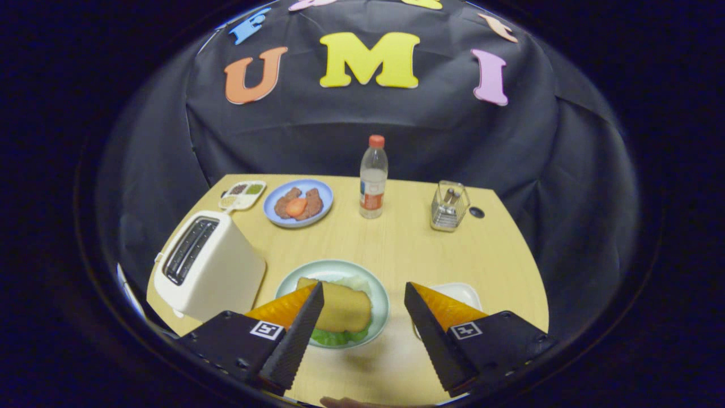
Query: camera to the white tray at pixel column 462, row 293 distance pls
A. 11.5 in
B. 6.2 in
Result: A. 11.5 in
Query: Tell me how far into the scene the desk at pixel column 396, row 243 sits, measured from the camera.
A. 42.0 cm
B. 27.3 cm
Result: A. 42.0 cm
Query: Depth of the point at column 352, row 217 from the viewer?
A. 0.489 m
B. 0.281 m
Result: A. 0.489 m
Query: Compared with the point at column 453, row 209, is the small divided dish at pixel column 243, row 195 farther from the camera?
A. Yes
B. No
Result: A. Yes
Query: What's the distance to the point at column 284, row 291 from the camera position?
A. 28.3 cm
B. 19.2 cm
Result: A. 28.3 cm
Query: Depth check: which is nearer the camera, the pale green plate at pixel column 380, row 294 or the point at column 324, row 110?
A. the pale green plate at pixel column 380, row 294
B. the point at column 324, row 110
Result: A. the pale green plate at pixel column 380, row 294
